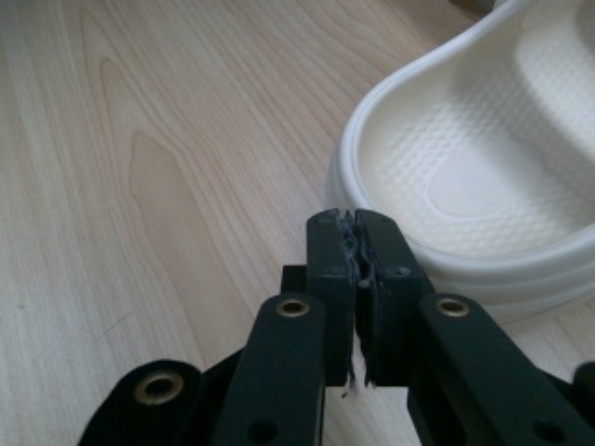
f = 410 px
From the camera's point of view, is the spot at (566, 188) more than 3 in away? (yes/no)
yes
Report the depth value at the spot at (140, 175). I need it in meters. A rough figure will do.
0.18 m
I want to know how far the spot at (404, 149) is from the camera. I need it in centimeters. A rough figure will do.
15 cm
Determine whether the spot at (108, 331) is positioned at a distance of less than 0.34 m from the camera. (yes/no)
yes
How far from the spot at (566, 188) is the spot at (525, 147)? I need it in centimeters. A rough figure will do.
2 cm
